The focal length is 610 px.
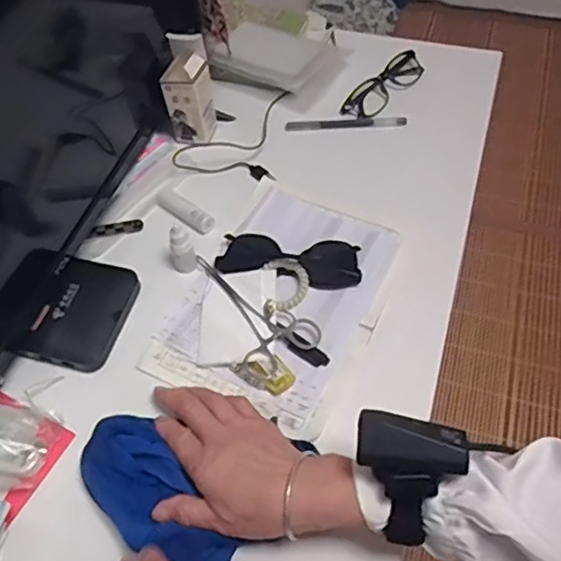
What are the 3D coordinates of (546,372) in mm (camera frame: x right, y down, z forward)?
(428, 148, 1000)

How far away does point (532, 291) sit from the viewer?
3.572 feet

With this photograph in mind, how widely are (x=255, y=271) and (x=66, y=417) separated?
0.213m

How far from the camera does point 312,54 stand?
762mm

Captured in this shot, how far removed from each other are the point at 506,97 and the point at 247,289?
99.7cm

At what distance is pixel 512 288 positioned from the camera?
43.23 inches

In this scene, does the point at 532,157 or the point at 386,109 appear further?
the point at 532,157

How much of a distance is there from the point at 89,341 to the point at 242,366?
5.60 inches

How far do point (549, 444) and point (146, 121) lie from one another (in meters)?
0.522

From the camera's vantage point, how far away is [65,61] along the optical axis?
2.702 feet

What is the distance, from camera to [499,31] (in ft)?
4.535

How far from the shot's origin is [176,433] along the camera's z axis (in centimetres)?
48.6

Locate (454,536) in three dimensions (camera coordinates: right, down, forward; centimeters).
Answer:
(11.0, 16.1, 39.4)

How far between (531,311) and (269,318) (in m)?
0.673

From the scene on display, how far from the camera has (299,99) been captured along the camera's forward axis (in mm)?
731

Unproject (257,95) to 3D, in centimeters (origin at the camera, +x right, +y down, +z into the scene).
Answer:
(-2.9, -23.5, 76.5)

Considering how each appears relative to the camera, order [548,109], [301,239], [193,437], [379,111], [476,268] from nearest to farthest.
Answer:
[193,437] → [301,239] → [379,111] → [476,268] → [548,109]

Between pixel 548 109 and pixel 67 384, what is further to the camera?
pixel 548 109

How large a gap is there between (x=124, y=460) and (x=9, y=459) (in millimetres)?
97

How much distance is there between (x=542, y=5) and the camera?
158.8 centimetres

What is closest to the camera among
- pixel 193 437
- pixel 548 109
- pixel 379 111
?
pixel 193 437

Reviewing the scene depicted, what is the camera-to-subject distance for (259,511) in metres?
0.425

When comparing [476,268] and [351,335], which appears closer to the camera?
[351,335]
